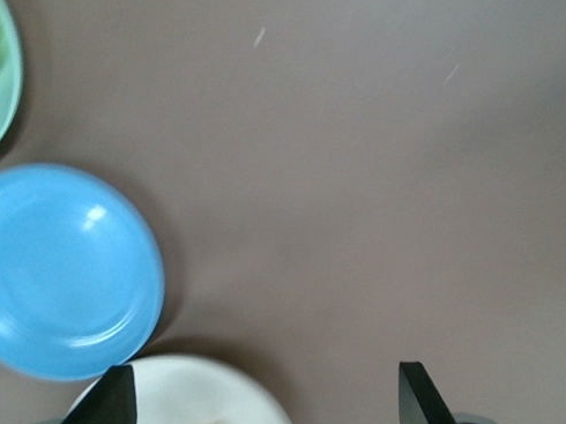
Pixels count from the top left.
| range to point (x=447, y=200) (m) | 0.379 |
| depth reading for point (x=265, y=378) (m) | 0.431 |
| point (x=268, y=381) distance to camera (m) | 0.432 |
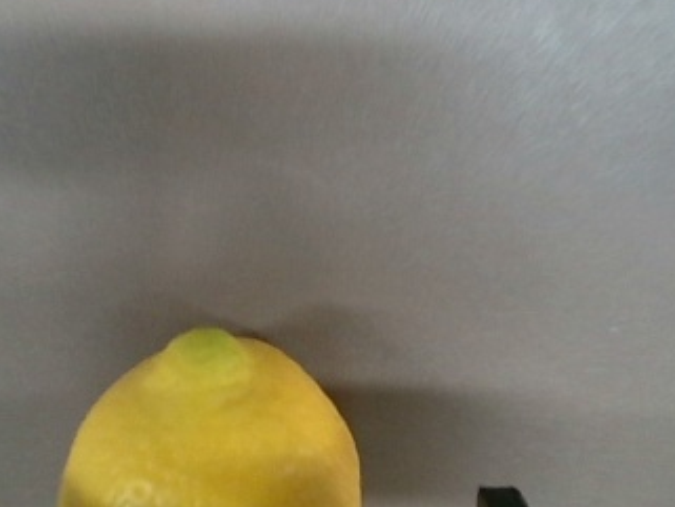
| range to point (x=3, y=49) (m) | 0.172 |
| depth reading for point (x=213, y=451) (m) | 0.146 |
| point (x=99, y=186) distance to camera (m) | 0.179 |
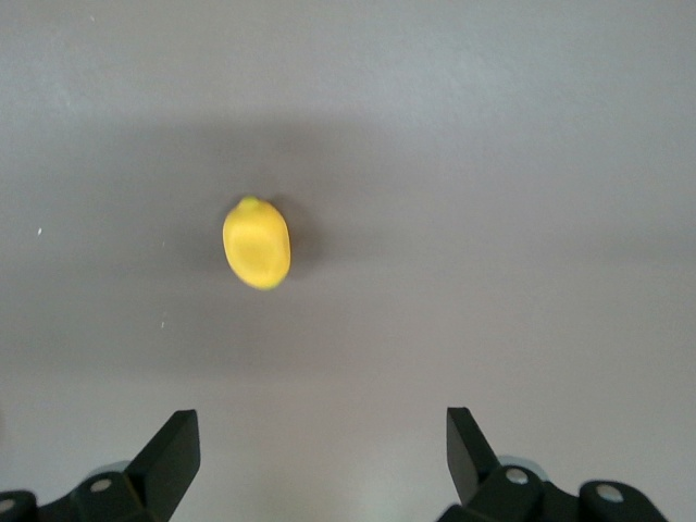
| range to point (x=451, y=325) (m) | 0.475 |
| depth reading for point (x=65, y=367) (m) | 0.506 |
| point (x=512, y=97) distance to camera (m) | 0.391 |
